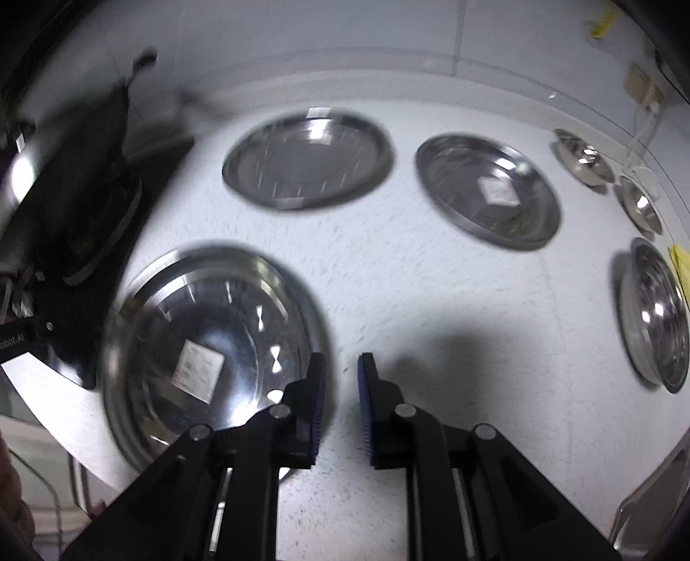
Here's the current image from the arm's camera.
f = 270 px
Operator: Please report the distance between the lens and the spot at pixel (x=546, y=278).
Robot: 18.1 cm
Operator: How far away from the viewer does the spot at pixel (x=254, y=77) sit?
Robot: 30.7 cm
Operator: the spot at pixel (x=333, y=308) vs the spot at pixel (x=142, y=194), which is further away
Robot: the spot at pixel (x=142, y=194)
Operator: How far into the scene is the spot at pixel (x=220, y=382), counting from the camera?
Robot: 16.0 cm
